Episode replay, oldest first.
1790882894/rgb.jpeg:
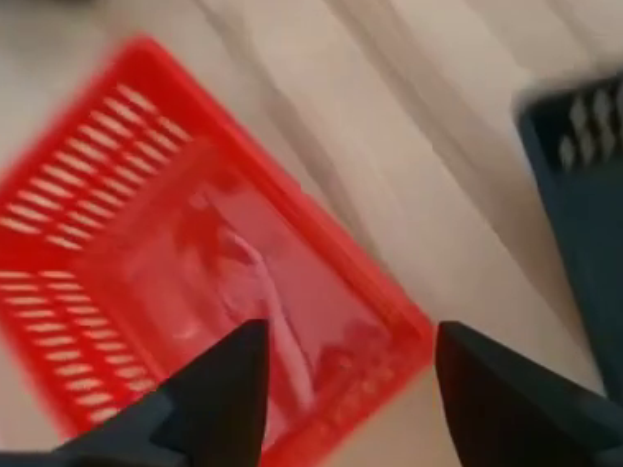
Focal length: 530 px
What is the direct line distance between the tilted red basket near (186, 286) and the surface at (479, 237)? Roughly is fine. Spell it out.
Twelve centimetres.
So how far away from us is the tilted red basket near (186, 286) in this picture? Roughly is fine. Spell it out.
Twenty-three centimetres.
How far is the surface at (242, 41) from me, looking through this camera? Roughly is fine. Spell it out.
Twenty-four centimetres.
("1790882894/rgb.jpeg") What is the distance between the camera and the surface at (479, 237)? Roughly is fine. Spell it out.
Twenty centimetres.
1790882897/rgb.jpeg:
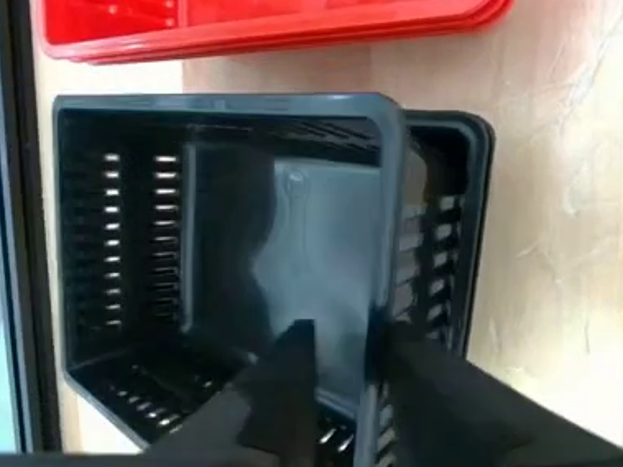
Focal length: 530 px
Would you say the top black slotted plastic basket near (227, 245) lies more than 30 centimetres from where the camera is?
Nope.
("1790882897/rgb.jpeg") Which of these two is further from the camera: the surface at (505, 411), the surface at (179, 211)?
The surface at (179, 211).
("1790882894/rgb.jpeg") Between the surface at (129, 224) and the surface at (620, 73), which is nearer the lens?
The surface at (620, 73).
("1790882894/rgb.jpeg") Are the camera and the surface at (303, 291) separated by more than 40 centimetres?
Nope.
